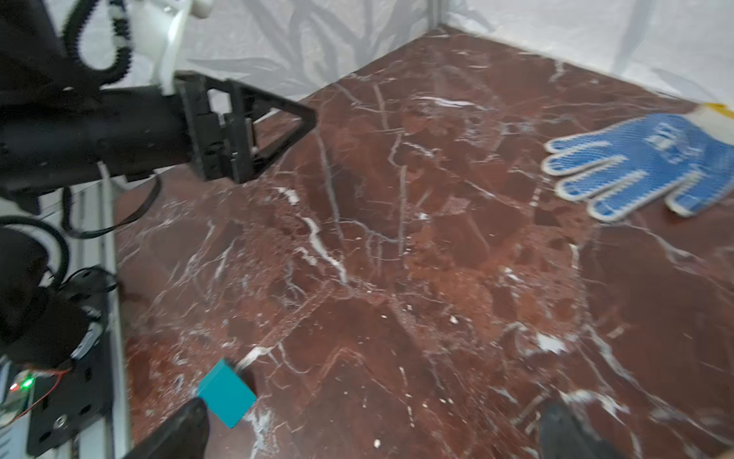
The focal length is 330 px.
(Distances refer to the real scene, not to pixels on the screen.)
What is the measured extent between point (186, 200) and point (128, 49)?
0.989 feet

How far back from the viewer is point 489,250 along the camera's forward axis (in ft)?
1.11

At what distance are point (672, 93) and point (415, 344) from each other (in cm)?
49.5

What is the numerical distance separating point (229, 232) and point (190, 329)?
0.13 m

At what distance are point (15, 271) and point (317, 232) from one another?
0.27 m

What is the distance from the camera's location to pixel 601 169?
365mm

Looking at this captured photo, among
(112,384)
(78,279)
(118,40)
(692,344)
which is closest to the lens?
(118,40)

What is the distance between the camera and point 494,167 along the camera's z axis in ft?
1.34

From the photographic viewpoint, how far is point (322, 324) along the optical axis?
32.5 centimetres

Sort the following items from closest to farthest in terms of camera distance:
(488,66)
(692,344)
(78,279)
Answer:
(692,344) < (78,279) < (488,66)

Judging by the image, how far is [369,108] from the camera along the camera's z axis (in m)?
0.55

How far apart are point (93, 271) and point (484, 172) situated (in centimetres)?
50.6

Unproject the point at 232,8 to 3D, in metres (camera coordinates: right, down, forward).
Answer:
(-0.224, -0.344, 0.545)

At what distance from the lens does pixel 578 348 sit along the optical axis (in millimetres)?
265

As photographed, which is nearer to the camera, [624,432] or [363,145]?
[624,432]

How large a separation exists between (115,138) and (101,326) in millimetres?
247

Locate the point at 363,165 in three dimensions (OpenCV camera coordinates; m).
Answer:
(-0.005, -0.084, 0.461)

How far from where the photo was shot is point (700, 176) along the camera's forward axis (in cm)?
33.1

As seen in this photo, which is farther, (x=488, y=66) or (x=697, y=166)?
(x=488, y=66)

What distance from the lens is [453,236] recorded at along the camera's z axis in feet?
1.17

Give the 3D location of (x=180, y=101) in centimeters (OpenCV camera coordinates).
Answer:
(-13.5, -8.7, 23.9)

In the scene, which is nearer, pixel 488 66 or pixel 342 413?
pixel 342 413

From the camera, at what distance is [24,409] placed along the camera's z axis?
32.8 cm
